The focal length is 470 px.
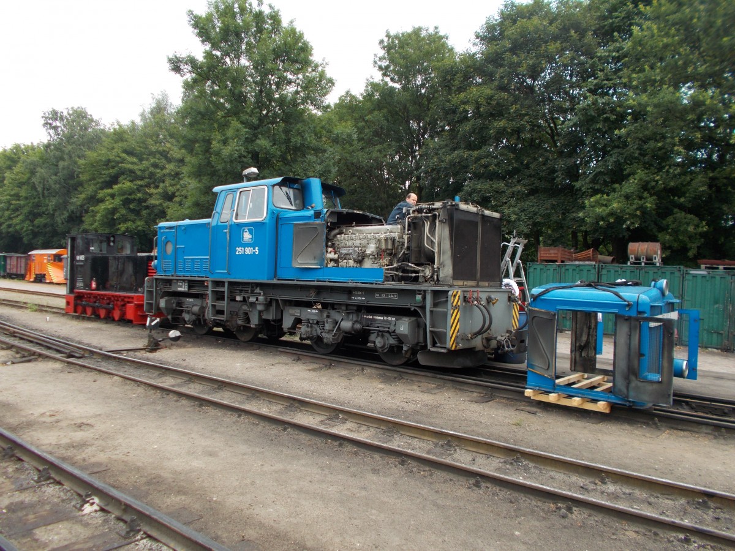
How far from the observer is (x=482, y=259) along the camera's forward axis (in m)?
8.80

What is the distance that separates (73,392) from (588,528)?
7.34 metres

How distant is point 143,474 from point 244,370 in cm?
455

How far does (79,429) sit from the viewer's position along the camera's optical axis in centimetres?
578

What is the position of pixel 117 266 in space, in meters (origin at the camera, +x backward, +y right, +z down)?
(-16.28, -8.59, -0.33)

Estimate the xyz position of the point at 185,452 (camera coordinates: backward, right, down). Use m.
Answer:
(-5.16, -1.98, 1.92)

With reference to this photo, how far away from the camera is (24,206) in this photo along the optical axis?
49594 millimetres

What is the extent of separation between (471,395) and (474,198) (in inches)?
608

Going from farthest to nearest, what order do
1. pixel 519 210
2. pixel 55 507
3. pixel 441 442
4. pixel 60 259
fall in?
pixel 60 259 → pixel 519 210 → pixel 441 442 → pixel 55 507

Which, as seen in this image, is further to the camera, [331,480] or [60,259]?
[60,259]

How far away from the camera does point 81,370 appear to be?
8.86 metres

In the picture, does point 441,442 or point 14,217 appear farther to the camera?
point 14,217

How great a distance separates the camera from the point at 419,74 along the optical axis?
2934 cm

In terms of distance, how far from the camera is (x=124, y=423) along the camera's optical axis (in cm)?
604

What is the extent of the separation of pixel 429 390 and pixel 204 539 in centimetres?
491

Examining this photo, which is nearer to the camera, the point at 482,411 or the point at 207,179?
the point at 482,411

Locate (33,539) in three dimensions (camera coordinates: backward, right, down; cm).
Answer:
(-348, -245, 194)

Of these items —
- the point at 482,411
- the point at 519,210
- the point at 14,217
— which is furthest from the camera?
the point at 14,217

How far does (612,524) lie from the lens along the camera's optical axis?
378 centimetres

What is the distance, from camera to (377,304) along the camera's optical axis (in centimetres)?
862

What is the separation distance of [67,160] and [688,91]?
163ft

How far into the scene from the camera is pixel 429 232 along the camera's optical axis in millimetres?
8336

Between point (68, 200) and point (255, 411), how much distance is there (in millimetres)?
48406
